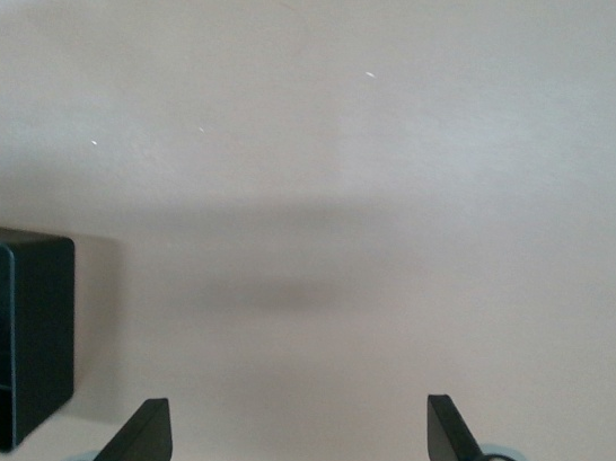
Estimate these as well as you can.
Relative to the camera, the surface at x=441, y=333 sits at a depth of 0.476 m.
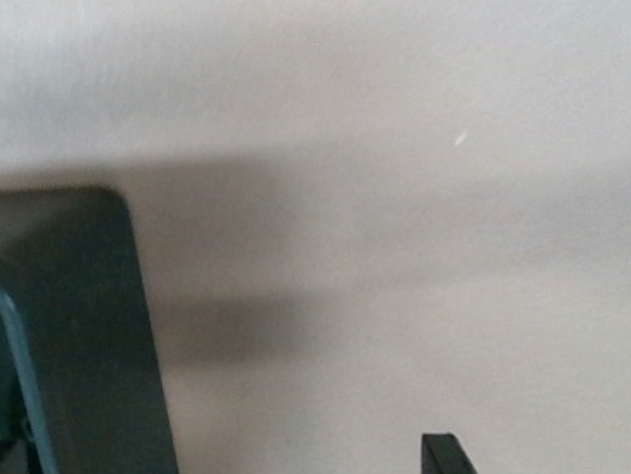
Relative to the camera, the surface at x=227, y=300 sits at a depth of 0.262 m.
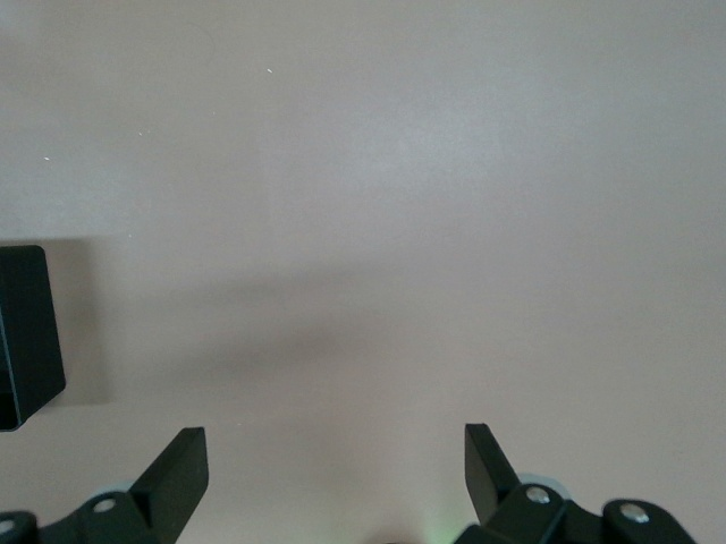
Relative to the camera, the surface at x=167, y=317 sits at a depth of 0.641 m.
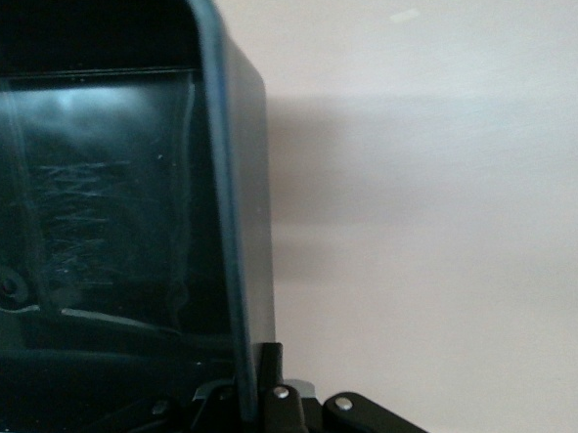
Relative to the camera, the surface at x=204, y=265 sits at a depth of 0.198 m.
